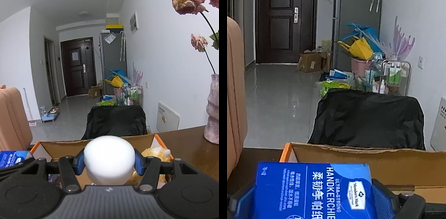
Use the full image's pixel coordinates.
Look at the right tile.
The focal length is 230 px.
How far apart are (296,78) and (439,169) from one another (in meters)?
3.516

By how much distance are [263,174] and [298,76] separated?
3.767m

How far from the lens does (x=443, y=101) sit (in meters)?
1.327

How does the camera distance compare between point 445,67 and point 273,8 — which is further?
point 273,8

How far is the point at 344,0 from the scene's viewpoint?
2582 mm

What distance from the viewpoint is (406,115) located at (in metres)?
1.074

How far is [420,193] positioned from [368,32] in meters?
2.224

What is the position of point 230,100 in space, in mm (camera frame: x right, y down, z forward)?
(-134, -13, 277)

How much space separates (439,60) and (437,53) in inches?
2.25

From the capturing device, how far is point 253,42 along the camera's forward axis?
4.264 metres

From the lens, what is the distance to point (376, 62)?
2094mm

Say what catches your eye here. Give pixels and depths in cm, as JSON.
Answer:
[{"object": "orange cardboard box", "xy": [379, 156], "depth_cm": 31.5}, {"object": "blue handkerchief tissue pack", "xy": [313, 195], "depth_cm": 12.4}]

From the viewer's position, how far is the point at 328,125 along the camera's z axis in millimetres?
1064

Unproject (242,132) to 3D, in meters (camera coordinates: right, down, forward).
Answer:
(-0.146, 0.035, 0.343)

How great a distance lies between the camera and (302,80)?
3.674 m

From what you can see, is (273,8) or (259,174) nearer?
(259,174)

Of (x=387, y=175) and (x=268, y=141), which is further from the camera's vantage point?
(x=268, y=141)

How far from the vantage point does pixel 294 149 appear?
1.001ft
